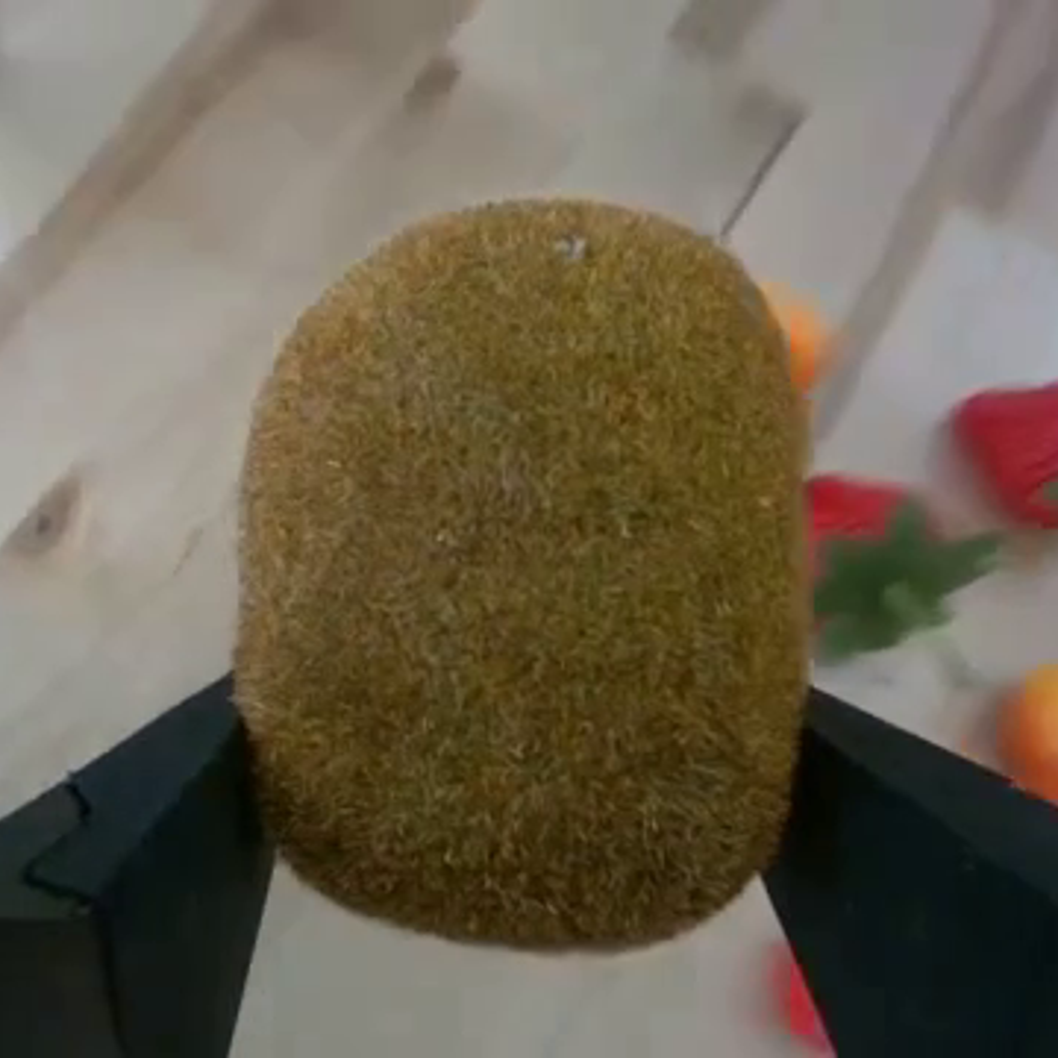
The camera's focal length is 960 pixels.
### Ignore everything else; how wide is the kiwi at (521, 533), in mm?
48 mm.

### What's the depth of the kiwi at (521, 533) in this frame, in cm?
7.6 cm.

